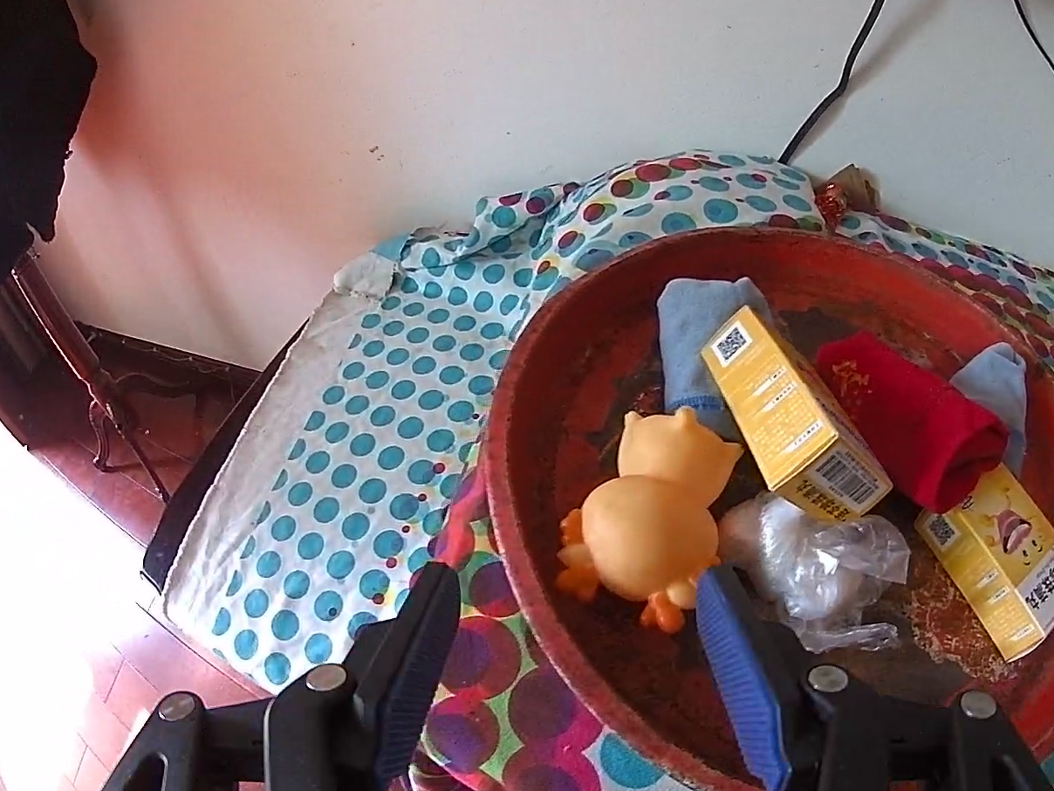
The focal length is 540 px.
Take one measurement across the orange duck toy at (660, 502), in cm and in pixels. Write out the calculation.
Physical size ≈ 6.9 cm
Edges: (613, 592), (702, 425)
Size in the image = √((702 − 613)² + (592 − 425)²) = 189 px
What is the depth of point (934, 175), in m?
0.361
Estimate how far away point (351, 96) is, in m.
0.480
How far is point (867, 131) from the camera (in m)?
0.360
